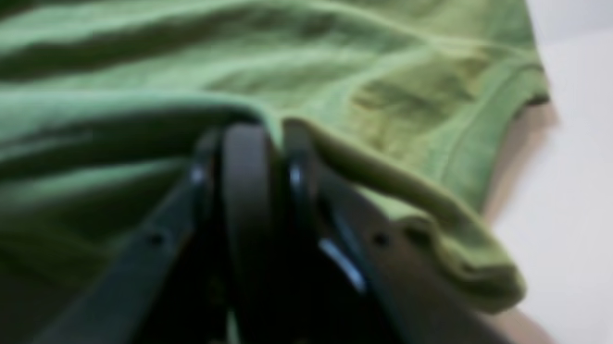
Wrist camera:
<question>distance camera the spot at x=374, y=252
(in millimeters) Number only.</question>
<answer>80</answer>
<question>What's the range from the camera to the spot at x=240, y=185, in millimeters? Number only.</question>
<answer>97</answer>
<question>What depth does the camera see the spot at x=367, y=263 at, in millimeters? Number only.</question>
<answer>77</answer>
<question>Between the spot at x=146, y=178 and the spot at x=580, y=54, which is nearer the lens?</question>
<answer>spot at x=146, y=178</answer>
